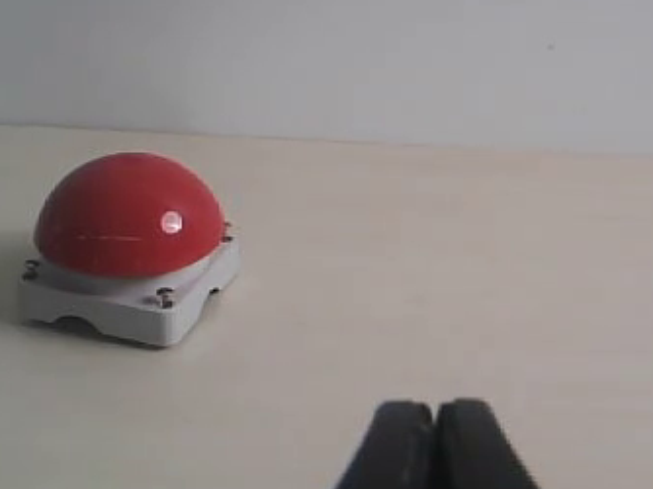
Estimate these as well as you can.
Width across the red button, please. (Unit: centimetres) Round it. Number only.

8

